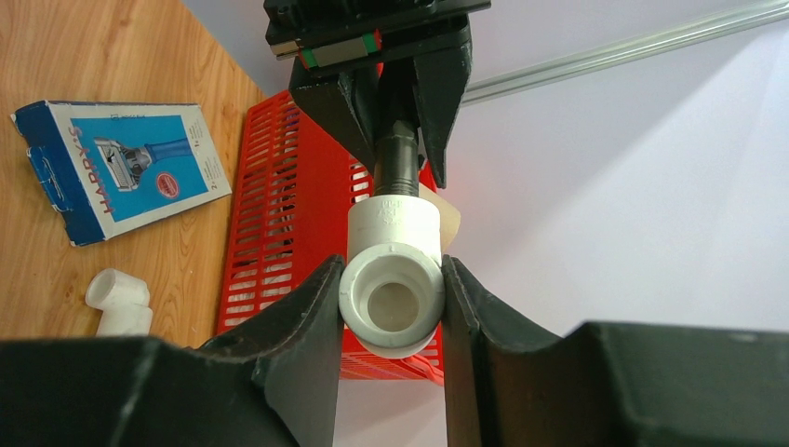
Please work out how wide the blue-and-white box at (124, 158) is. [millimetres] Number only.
111

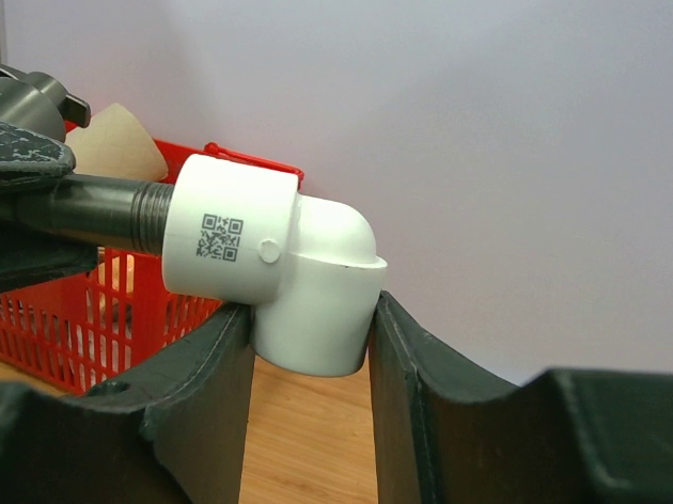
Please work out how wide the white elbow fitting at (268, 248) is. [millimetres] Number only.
54

